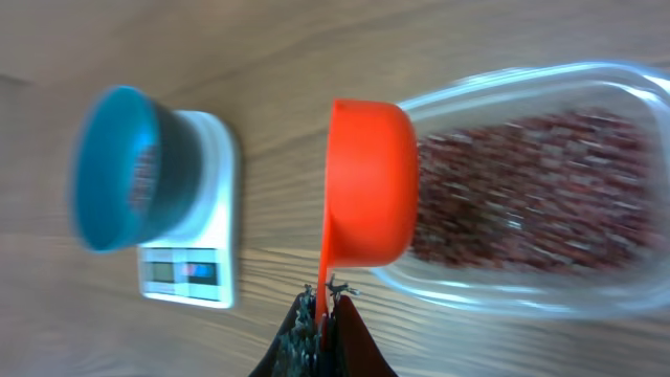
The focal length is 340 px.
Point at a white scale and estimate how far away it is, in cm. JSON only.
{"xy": [186, 258], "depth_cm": 38.0}
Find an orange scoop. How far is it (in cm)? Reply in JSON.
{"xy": [371, 158], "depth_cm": 10.2}
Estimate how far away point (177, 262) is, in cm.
38.8
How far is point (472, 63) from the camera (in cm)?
25.8
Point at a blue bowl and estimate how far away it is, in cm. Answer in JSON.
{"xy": [131, 127], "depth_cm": 39.3}
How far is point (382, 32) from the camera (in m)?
0.304
